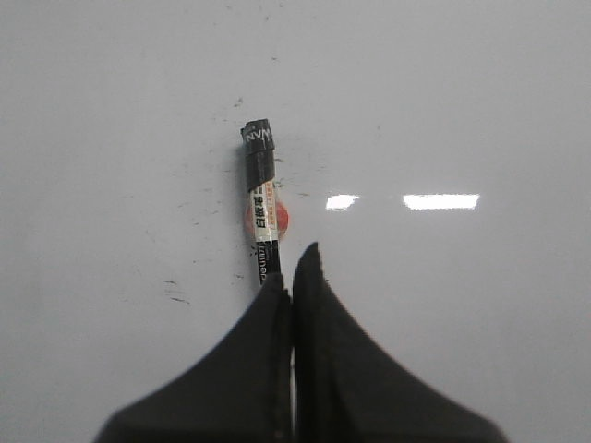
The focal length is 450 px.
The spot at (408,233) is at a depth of 328 mm.
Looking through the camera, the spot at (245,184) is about 329 mm away.
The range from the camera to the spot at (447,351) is 321 mm.
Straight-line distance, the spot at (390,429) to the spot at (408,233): 281 mm.
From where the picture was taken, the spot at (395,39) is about 335 mm away.
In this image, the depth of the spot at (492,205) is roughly 326 mm.
